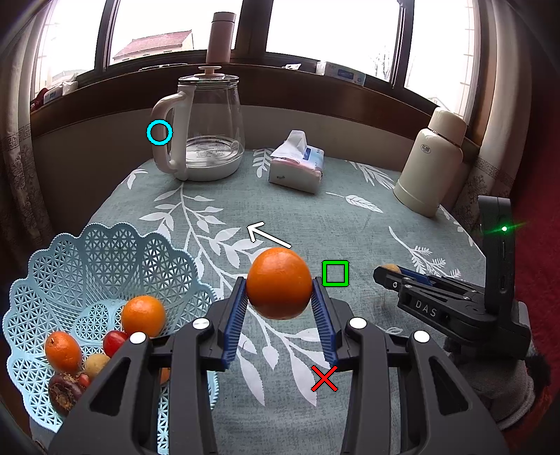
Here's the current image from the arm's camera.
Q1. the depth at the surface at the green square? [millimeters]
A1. Its depth is about 253 mm.

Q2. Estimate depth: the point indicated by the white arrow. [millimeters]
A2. Approximately 288 mm.

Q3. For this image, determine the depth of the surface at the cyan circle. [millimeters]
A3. I'd say 260 mm.

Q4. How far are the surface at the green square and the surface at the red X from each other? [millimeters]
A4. About 129 mm apart.

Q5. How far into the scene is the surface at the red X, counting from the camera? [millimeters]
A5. It's 155 mm away.

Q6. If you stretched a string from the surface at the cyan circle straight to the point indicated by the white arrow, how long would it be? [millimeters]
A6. Best guess: 198 mm.

